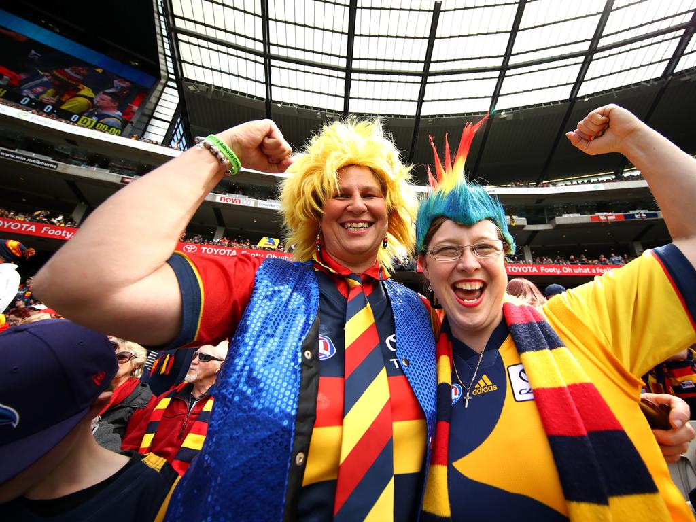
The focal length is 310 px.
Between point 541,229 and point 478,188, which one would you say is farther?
point 541,229

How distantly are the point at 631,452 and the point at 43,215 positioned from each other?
1040 inches

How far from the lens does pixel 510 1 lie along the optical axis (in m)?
16.0

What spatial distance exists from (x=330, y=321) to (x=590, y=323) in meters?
0.99

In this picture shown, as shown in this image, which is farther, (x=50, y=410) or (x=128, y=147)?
(x=128, y=147)

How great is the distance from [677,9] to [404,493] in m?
26.6

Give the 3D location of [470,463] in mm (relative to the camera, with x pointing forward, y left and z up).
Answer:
(1062, -423, -700)

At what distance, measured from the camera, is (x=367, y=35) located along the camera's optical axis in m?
17.8

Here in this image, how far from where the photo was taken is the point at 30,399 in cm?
102

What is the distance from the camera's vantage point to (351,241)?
151cm

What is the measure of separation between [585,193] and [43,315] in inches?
1051

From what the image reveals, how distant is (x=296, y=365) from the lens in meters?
1.02

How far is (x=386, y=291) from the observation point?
153cm

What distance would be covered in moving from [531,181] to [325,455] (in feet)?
103

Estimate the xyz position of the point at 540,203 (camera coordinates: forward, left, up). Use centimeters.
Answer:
(2272, -1417, 424)

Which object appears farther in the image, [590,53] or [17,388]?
[590,53]

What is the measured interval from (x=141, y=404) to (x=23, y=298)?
12.2 m

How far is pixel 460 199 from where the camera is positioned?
57.7 inches

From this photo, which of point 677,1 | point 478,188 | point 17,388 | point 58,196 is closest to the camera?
point 17,388

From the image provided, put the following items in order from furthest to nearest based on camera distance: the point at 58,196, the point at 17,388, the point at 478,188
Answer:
the point at 58,196, the point at 478,188, the point at 17,388

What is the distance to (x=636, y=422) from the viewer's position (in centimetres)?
101

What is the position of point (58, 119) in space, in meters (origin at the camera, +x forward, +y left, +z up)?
(18.08, 16.98, 8.28)

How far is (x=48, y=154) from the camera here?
63.3 ft
